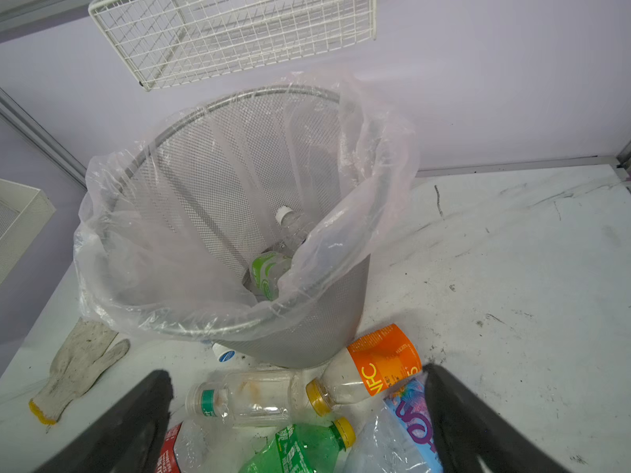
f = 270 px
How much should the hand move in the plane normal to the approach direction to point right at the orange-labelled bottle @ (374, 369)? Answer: right: 101mm, down: 203mm
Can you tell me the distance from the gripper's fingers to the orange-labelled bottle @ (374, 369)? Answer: 275mm
